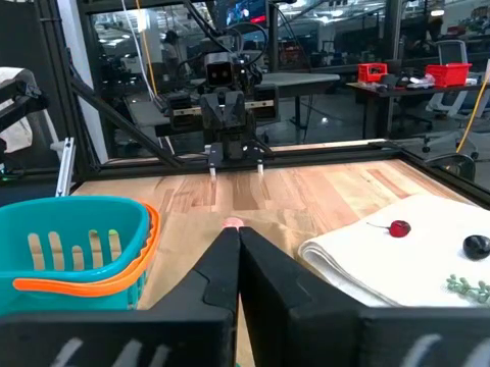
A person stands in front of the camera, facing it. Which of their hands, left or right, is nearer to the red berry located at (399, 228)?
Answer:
Left
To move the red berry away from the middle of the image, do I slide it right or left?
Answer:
Right
